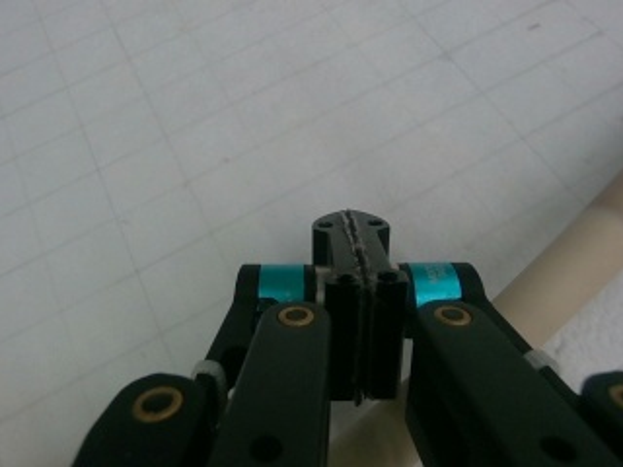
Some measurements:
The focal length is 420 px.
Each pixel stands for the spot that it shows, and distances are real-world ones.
Measured point to point, pixel (528, 137) and pixel (59, 427) are fifteen centimetres apart.
Pixel (524, 170) sits twelve centimetres from the camera.
The distance between the lens and pixel (123, 139) is fourteen centimetres.
Pixel (528, 137) is at a depth of thirteen centimetres.
Between pixel (466, 279) and pixel (127, 216), the lens is nearest to pixel (466, 279).
